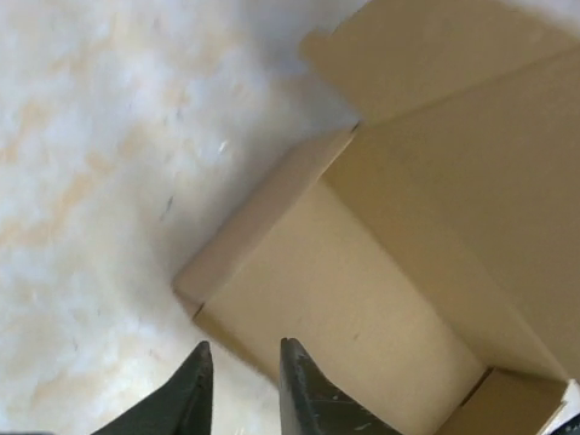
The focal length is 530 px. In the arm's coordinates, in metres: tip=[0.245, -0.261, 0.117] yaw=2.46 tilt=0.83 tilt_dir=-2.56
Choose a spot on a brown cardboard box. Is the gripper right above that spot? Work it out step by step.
Brown cardboard box: pixel (510, 232)
Spot straight below the gripper: (183, 307)
Gap right in the picture ≈ 0.107 m
Gap up in the picture ≈ 0.034 m
Picture right, in the arm's axes = (cos(yaw), sin(yaw)) = (cos(2.46), sin(2.46)) = (-0.777, 0.630)
Picture up, in the arm's axes = (-sin(yaw), cos(yaw)) = (-0.630, -0.777)
Move = gap right × picture right + gap up × picture up = 0.107 × (-0.777, 0.630) + 0.034 × (-0.630, -0.777) = (-0.105, 0.041) m
Target = tip + move = (0.245, -0.261) + (-0.105, 0.041) = (0.140, -0.220) m
Length of the move = √((-0.105)² + 0.041²) = 0.113 m
Lined up (within 0.02 m)? 0.113 ≥ 0.02, so no
